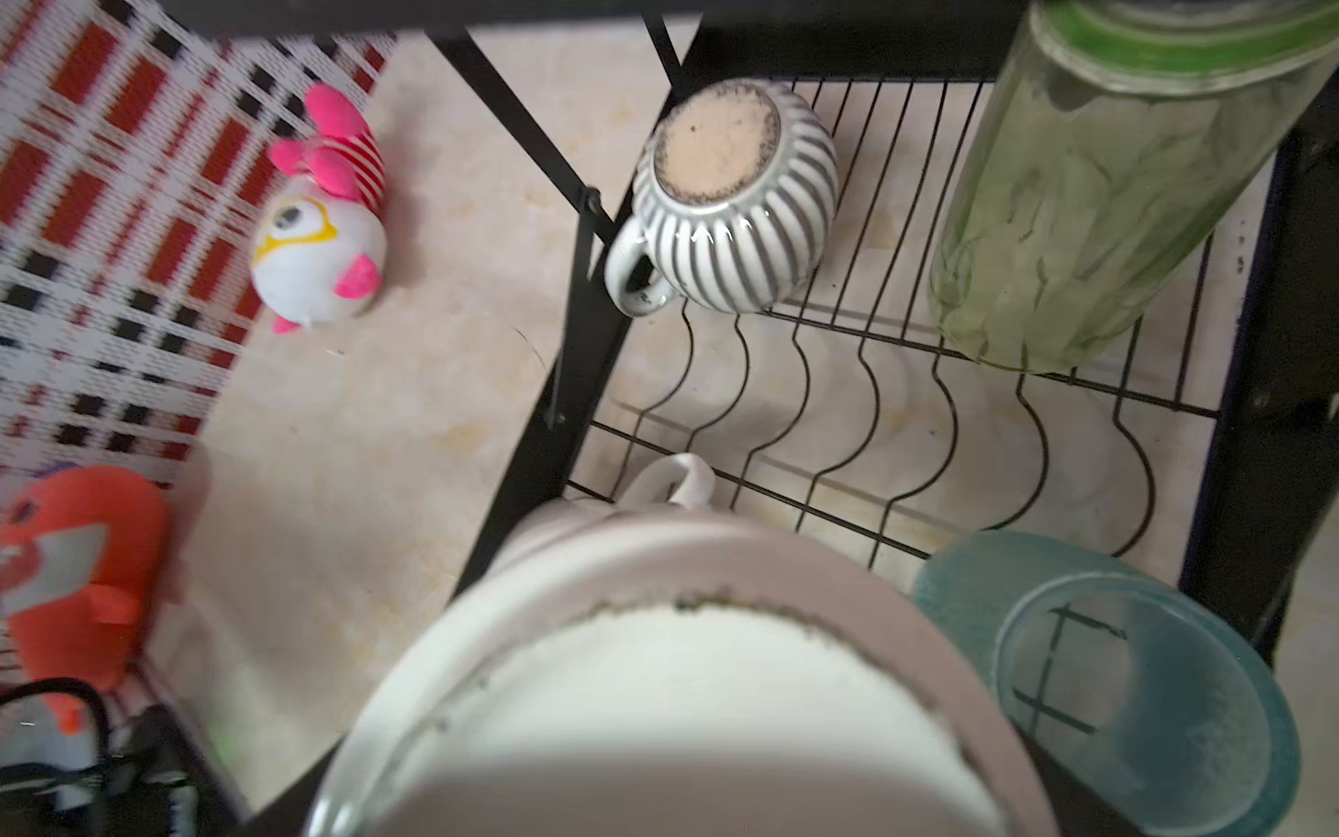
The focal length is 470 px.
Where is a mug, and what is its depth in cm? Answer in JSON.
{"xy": [727, 224], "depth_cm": 20.7}
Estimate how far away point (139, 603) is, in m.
0.430
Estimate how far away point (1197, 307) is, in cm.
20.0
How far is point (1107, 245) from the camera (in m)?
0.147
